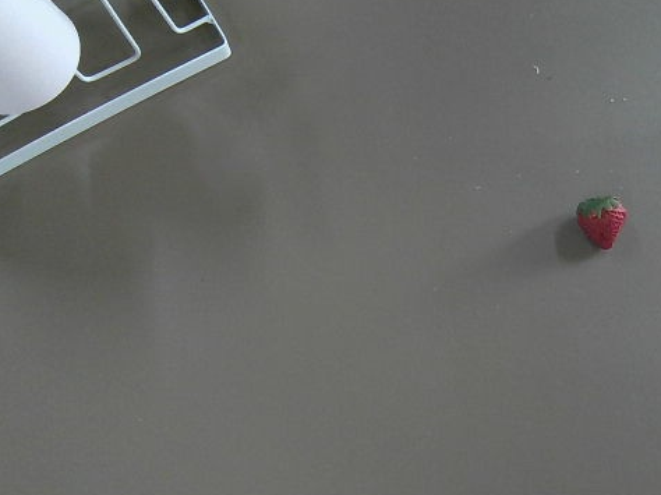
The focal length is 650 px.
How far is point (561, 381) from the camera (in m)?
0.438
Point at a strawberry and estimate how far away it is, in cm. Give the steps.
Pixel: (600, 216)
Edges: (584, 233), (622, 206)
Apparent size = sqrt((622 - 584)**2 + (233 - 206)**2) = 47 px
True size ~ 3.0 cm
Depth = focal length * true size / apparent size = 650 * 3.0 / 47 = 41.5 cm
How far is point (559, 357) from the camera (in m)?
0.441
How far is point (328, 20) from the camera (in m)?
0.482
